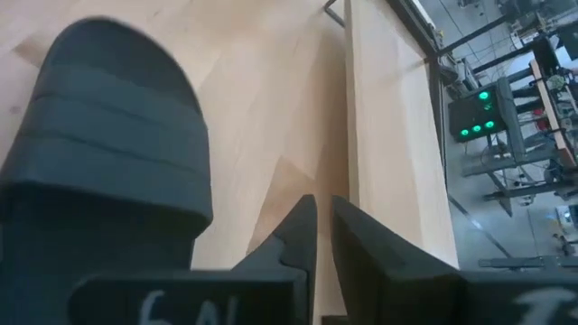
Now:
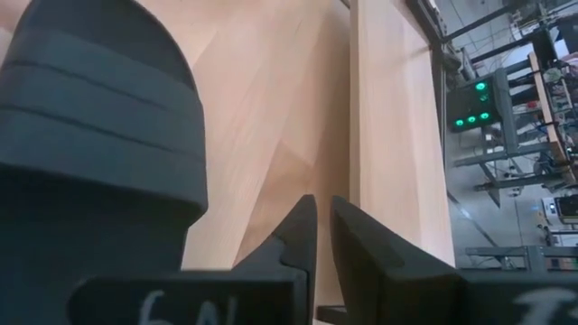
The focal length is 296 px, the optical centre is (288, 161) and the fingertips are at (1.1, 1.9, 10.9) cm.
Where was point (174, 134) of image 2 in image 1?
[181, 152]
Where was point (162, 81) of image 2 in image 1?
[169, 105]
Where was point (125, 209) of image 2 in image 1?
[138, 221]
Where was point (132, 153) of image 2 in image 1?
[143, 170]
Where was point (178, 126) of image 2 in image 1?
[184, 145]
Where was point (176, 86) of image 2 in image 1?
[182, 109]
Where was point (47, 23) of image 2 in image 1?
[70, 59]
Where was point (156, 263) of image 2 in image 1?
[162, 268]
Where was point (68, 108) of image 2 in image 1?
[87, 132]
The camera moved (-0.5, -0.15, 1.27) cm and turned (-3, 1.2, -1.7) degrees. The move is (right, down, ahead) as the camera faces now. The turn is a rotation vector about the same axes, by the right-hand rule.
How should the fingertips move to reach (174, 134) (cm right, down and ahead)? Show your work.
Same point in image 1: (181, 152)
Lens distortion: small
Corrected for the turn = (181, 152) rotated by (3, -1.2, 1.7) degrees = (174, 133)
Parallax in y = 133 − 134 = -1 px, too small to triangulate
Depth by eye ≈ 14.4 cm
Right of the camera = (x − centre x) × depth / focal length = (174 − 288) × 14.4 / 296 = -5.5 cm
Down from the camera = (y − centre y) × depth / focal length = (134 − 161) × 14.4 / 296 = -1.3 cm
Offset = (right, down, depth) − fingertips = (-5.5, -1.3, 14.4) − (1.1, 1.9, 10.9) = (-6.6, -3.2, 3.5) cm
Between the fingers? no
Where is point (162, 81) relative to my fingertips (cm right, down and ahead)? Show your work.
Same point in image 1: (169, 105)
Lens distortion: small
Corrected for the turn = (169, 105) rotated by (3, -1.2, 1.7) degrees = (162, 85)
Parallax in y = 85 − 81 = 4 px, too small to triangulate
Depth by eye ≈ 15.0 cm
Right of the camera = (x − centre x) × depth / focal length = (162 − 288) × 15.0 / 296 = -6.4 cm
Down from the camera = (y − centre y) × depth / focal length = (81 − 161) × 15.0 / 296 = -4.1 cm
Offset = (right, down, depth) − fingertips = (-6.4, -4.1, 15.0) − (1.1, 1.9, 10.9) = (-7.5, -6.0, 4.1) cm
Between the fingers? no
